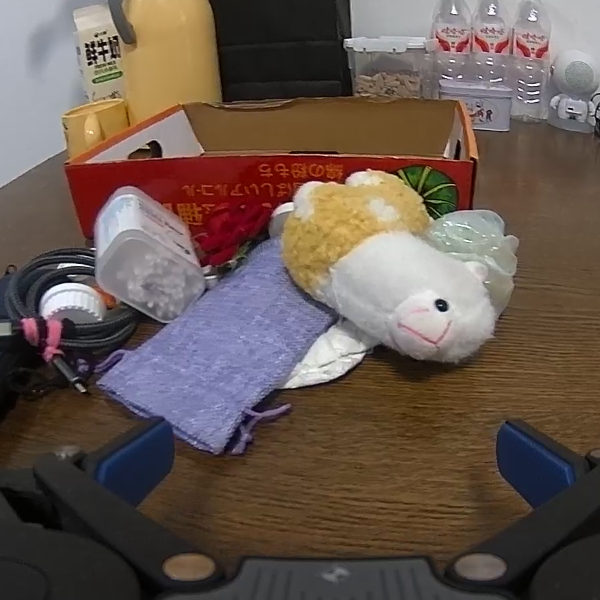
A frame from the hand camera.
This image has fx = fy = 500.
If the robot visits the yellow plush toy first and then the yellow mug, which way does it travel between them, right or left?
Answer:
left
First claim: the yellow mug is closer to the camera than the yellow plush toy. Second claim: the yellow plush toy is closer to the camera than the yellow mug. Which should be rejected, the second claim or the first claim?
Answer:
the first claim
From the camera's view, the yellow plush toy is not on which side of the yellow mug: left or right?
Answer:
left
